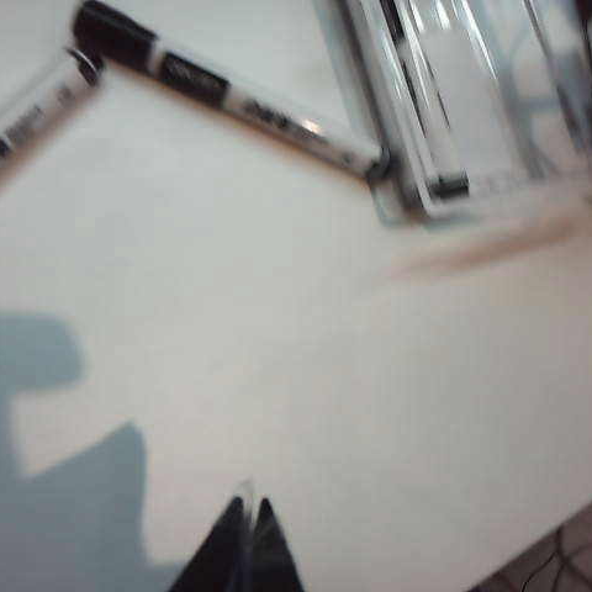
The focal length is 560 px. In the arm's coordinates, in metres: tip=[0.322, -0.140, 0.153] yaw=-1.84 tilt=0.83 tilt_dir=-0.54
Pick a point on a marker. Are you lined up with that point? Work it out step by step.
Marker: pixel (72, 79)
Spot straight below the gripper: (181, 488)
Offset right in the image ~ -0.053 m
Offset up in the image ~ 0.145 m
Image right, in the arm's axes = (cos(yaw), sin(yaw)) = (cos(-1.84), sin(-1.84)) = (-0.266, -0.964)
Image up, in the arm's axes = (-sin(yaw), cos(yaw)) = (0.964, -0.266)
Move = offset right * image right + offset up * image up = -0.053 * (-0.266, -0.964) + 0.145 * (0.964, -0.266) = (0.154, 0.013) m
Target = tip + move = (0.322, -0.140) + (0.154, 0.013) = (0.476, -0.127) m
Distance to move = sqrt(0.154**2 + 0.013**2) = 0.155 m
Lined up (within 0.02 m)? 0.155 >= 0.02, so no
